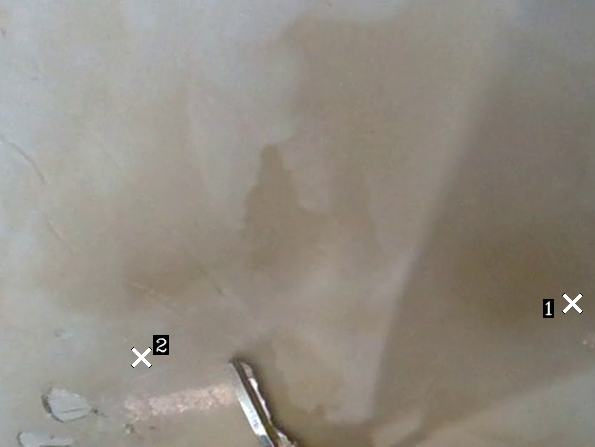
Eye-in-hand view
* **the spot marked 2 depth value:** 0.10 m.
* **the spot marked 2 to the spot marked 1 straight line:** 0.07 m.
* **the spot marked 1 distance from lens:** 0.08 m.
